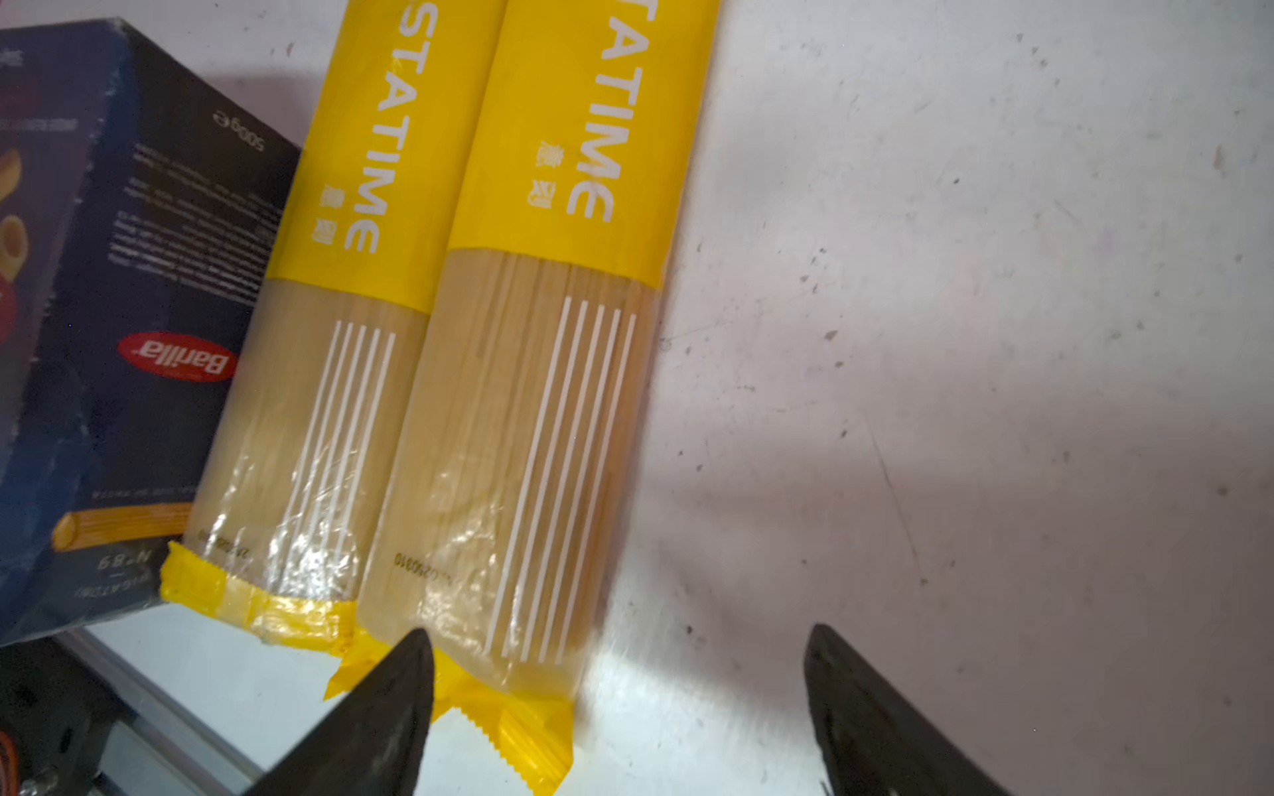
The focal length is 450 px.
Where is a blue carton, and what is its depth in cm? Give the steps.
Position in the image: (143, 175)
Edges: (149, 41), (149, 603)
Span in pixels = 603 − 41 = 562 px
True span ≈ 19.6 cm
Depth = focal length × true span / span in pixels = 450 × 19.6 / 562 = 15.7 cm
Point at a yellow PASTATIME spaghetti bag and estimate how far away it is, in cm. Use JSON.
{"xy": [263, 568], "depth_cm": 16.4}
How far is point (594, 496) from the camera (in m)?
0.145
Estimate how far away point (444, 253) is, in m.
0.177
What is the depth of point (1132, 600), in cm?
12.0
